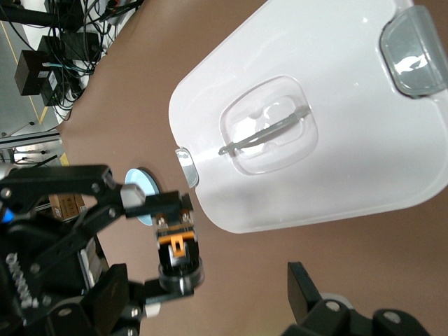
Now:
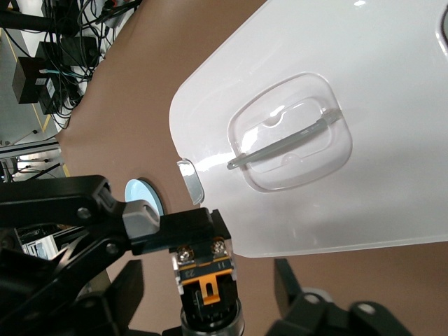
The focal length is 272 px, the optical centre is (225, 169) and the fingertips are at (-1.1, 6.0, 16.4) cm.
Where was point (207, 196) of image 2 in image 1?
[201, 180]
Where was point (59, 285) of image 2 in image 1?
[77, 235]
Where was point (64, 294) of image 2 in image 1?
[80, 241]
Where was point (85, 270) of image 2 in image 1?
[95, 226]
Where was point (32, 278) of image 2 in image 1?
[56, 231]
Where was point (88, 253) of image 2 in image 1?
[97, 215]
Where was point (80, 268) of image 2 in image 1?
[92, 225]
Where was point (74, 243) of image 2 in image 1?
[86, 209]
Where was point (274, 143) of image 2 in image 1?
[257, 133]
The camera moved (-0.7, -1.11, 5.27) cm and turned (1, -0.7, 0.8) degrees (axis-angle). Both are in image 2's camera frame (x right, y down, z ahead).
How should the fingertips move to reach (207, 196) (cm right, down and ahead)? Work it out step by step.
In image 1: (201, 180)
Lens distortion: small
Without the rotation = (201, 180) rotated by (-1, 0.7, -0.8) degrees = (205, 185)
Shift in y = 185 - 196 = -11 px
Pixels from centre = 185 - 169 = 16 px
Depth = (focal length * move down - pixels from centre * move ahead) / shift = (272 * (-1.11) - 16 * 5.27) / (-11) = (-301.92 - 84.32) / (-11) = -386.24 / (-11) = 35.1 cm
Right of the camera = (x - centre x) * depth / focal length = (207 - 225) * 35.1 / 272 = -2.3 cm
Down from the camera = (y - centre y) * depth / focal length = (196 - 169) * 35.1 / 272 = 3.5 cm
From the fingertips = (right, down, depth) - fingertips = (-2.3, 3.5, 35.1) - (-1.1, 6.0, 16.4) = (-1.2, -2.5, 18.7) cm
Between the fingers? no
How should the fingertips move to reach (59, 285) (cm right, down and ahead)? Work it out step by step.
In image 1: (77, 235)
Lens distortion: small
Without the rotation = (77, 235) rotated by (-1, 0.7, -0.8) degrees = (82, 242)
Shift in y = 242 - 285 = -43 px
Pixels from centre = 242 - 169 = 73 px
Depth = (focal length * move down - pixels from centre * move ahead) / shift = (272 * (-1.11) - 73 * 5.27) / (-43) = (-301.92 - 384.71) / (-43) = -686.63 / (-43) = 16.0 cm
Right of the camera ~ -9.9 cm
Down from the camera ~ 7.0 cm
From the fingertips = (right, down, depth) - fingertips = (-9.9, 7.0, 16.0) - (-1.1, 6.0, 16.4) = (-8.8, 1.0, -0.4) cm
Between the fingers? no
